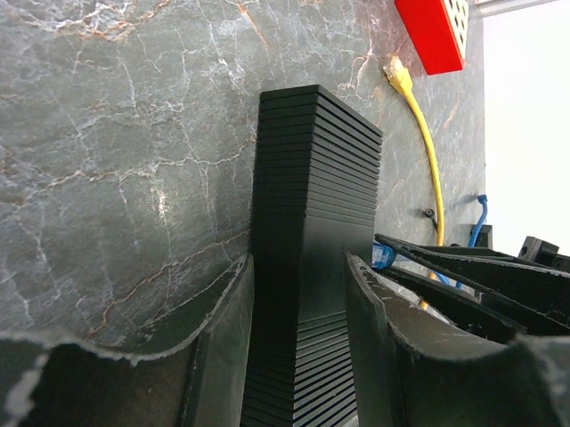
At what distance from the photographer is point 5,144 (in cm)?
8.9

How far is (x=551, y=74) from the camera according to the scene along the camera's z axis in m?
0.595

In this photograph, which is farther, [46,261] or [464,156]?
[464,156]

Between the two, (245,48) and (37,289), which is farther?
(245,48)

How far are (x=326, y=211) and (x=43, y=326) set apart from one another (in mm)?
101

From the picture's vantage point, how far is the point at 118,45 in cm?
10.9

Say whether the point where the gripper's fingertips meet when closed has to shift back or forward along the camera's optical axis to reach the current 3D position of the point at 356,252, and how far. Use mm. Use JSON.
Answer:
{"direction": "forward", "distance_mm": 28}

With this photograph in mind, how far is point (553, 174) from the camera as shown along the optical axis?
0.626m

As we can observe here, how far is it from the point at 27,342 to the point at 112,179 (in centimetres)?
8.2

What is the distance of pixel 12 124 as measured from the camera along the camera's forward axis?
0.294 feet

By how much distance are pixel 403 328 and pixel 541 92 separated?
699 mm

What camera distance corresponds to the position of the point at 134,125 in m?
0.114

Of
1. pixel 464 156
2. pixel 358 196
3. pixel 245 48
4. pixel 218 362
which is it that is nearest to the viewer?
pixel 218 362

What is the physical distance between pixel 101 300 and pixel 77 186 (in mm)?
32

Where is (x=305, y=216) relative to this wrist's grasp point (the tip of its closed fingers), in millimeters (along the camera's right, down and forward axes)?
(2, -18, -5)

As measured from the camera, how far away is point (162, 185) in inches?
4.82

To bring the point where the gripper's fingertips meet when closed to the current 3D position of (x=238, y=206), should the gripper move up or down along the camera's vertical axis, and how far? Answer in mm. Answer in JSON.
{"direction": "up", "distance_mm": 22}

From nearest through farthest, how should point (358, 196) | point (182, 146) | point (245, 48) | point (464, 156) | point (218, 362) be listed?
point (218, 362)
point (182, 146)
point (245, 48)
point (358, 196)
point (464, 156)

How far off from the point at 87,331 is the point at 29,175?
43mm

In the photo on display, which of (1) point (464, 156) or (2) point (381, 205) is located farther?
(1) point (464, 156)

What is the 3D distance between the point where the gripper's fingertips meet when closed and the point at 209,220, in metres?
0.038

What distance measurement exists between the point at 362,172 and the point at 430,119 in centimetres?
22.7

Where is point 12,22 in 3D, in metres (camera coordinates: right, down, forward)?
(-0.061, -0.043, 0.089)

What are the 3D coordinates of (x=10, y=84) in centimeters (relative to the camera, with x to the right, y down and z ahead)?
(-6.2, -2.9, 8.9)

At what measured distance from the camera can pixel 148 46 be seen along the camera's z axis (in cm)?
11.7

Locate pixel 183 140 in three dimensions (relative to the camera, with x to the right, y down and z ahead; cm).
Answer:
(-3.3, -2.4, 12.8)

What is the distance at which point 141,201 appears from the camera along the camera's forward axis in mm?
117
